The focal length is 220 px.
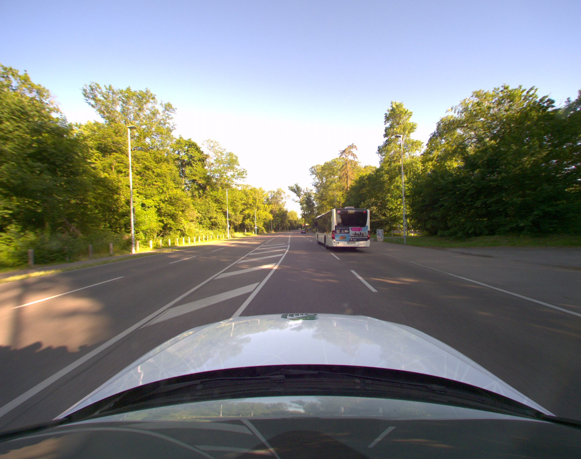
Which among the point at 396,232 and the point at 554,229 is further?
the point at 396,232

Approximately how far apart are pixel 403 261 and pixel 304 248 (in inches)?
327

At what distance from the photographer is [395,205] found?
3898 centimetres

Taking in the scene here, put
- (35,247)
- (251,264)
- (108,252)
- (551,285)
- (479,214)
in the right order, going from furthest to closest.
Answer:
(479,214) → (108,252) → (35,247) → (251,264) → (551,285)

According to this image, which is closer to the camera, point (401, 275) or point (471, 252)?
point (401, 275)

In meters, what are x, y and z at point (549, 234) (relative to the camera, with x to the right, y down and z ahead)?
(16.39, 0.34, 13.64)

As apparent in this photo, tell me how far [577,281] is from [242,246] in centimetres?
1961

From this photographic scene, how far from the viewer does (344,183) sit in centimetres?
6945

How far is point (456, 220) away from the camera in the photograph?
1957 cm

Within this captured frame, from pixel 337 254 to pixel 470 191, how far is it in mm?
13109

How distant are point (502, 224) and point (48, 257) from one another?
30.5m

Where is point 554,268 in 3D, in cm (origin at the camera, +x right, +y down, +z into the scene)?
(954, 140, 777)

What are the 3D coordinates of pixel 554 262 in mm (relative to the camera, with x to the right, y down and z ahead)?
(10884, 1337, 8893)

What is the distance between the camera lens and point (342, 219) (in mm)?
13626

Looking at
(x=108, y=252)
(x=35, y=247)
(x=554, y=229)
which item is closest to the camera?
(x=35, y=247)

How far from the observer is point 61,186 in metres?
15.4

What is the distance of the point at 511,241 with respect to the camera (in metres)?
14.4

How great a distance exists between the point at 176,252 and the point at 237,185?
3828 centimetres

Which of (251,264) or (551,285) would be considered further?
(251,264)

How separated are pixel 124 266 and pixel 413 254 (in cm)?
1440

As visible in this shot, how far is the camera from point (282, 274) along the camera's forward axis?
24.6 feet

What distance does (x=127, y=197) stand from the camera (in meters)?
21.4

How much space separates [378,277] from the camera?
6895 millimetres
